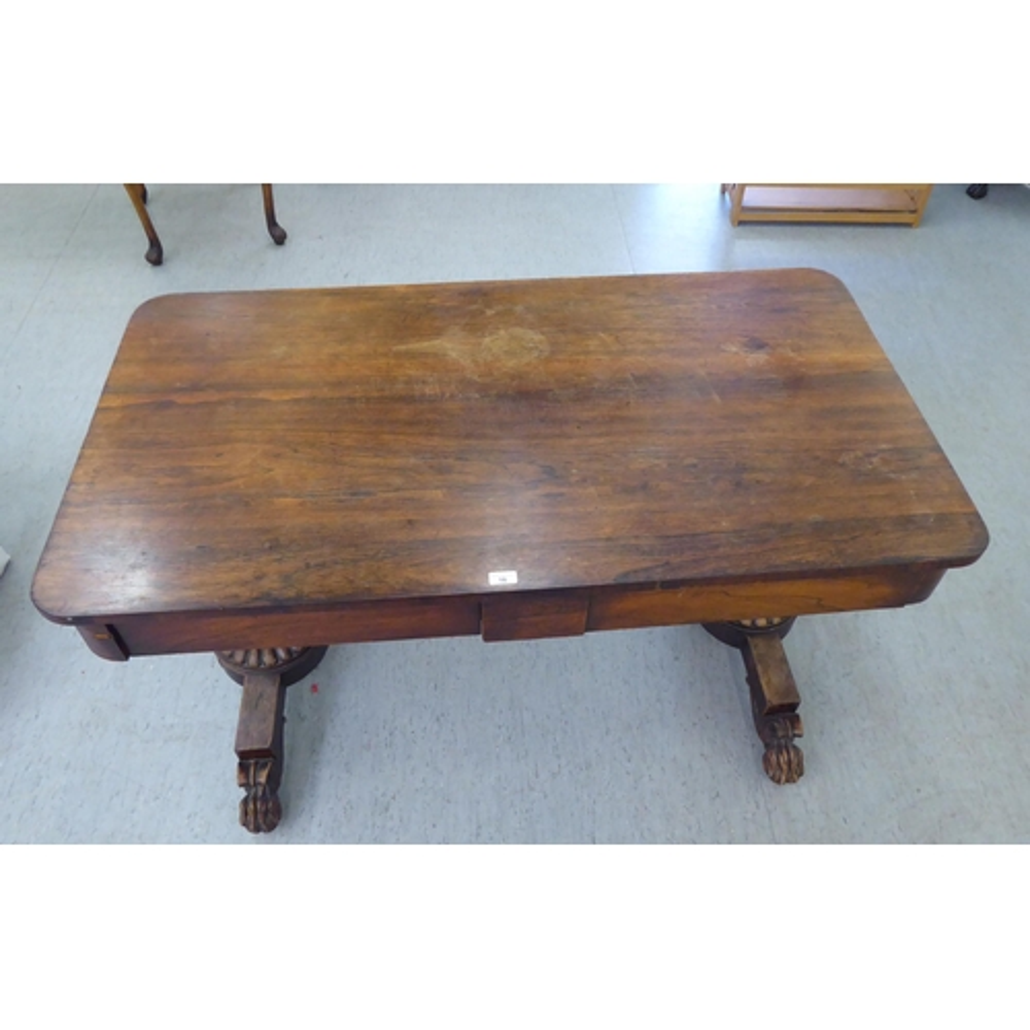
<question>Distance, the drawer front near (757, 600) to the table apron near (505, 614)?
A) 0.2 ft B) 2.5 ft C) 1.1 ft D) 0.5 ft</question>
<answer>C) 1.1 ft</answer>
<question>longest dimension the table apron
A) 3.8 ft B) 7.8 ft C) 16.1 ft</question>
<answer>A) 3.8 ft</answer>
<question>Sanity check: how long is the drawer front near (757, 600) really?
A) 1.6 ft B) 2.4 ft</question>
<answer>A) 1.6 ft</answer>
